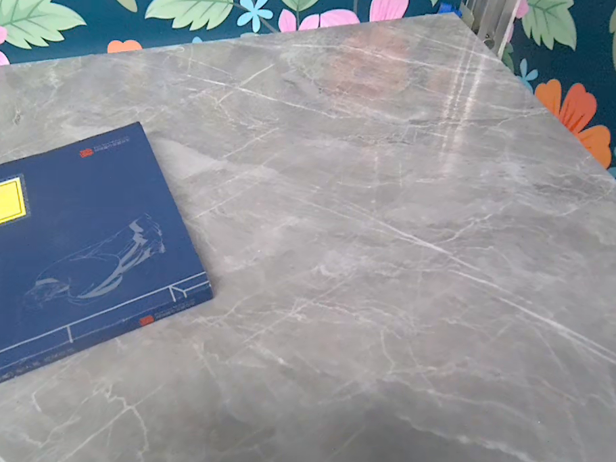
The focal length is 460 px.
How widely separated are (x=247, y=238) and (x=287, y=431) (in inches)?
3.98

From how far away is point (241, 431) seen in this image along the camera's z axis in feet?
0.582

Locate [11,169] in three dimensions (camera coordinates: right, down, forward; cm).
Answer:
(-17.7, -3.5, 24.9)

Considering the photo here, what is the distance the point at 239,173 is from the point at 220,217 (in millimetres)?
37

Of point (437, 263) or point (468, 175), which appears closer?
point (437, 263)

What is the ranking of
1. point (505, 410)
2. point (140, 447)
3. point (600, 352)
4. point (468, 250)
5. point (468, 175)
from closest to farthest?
1. point (140, 447)
2. point (505, 410)
3. point (600, 352)
4. point (468, 250)
5. point (468, 175)

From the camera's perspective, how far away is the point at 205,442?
173 millimetres

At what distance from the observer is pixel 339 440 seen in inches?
7.06

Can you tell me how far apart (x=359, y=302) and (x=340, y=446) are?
0.066 meters

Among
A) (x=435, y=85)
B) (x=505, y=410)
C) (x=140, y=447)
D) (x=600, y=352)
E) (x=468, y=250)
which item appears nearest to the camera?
(x=140, y=447)

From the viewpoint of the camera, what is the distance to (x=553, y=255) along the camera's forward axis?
0.252m

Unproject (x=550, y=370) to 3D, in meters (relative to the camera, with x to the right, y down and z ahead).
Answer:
(0.100, 0.056, 0.208)

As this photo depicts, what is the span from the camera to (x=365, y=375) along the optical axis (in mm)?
199

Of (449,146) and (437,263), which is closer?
(437,263)

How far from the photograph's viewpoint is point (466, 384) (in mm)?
200

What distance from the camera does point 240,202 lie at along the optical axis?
265 mm

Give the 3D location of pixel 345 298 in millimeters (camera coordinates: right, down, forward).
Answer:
(17, 31, 225)

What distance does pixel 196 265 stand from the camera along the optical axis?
0.718 ft

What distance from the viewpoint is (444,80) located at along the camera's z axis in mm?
361

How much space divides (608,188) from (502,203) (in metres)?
0.062

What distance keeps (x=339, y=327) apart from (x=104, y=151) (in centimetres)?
17.1

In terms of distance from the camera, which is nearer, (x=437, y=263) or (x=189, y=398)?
(x=189, y=398)

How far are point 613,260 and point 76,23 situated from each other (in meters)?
0.425
